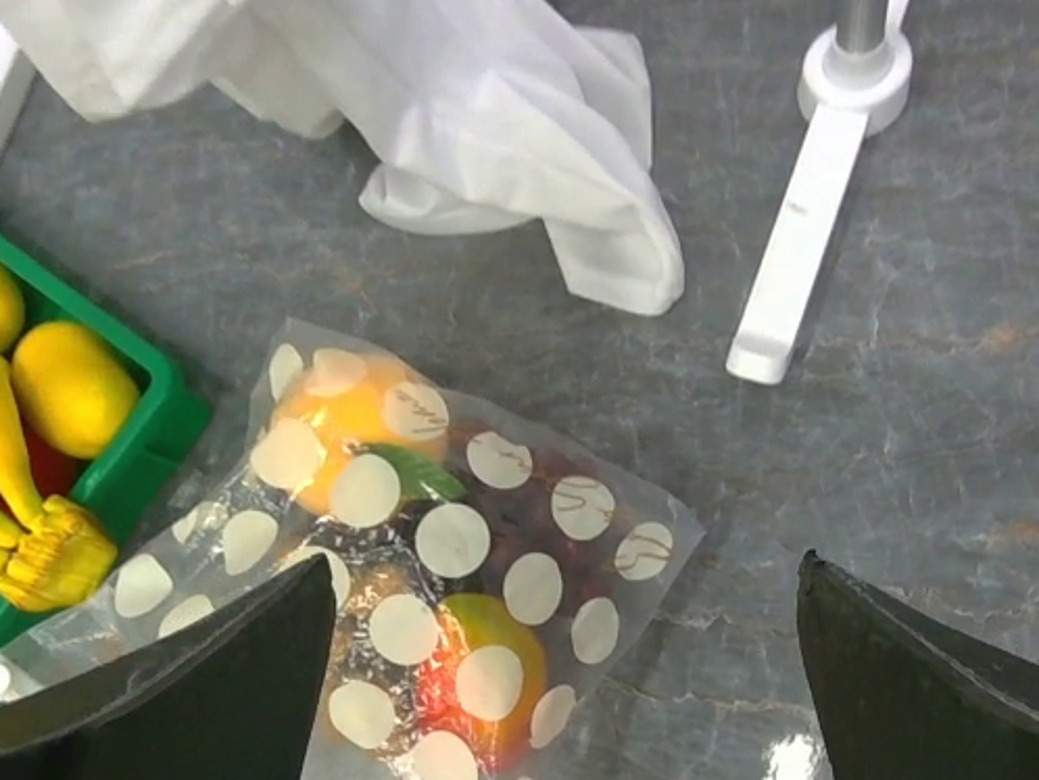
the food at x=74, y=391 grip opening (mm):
54
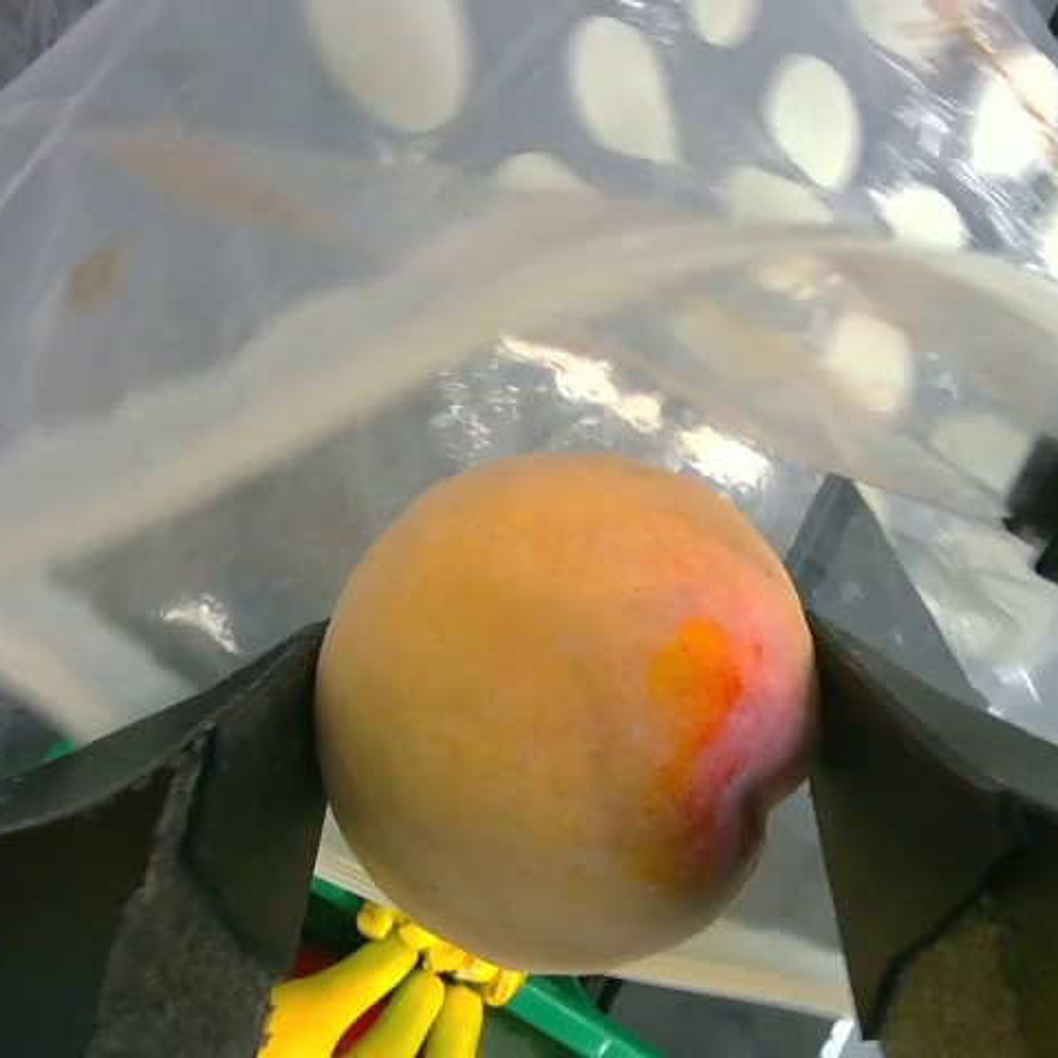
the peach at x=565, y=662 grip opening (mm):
65
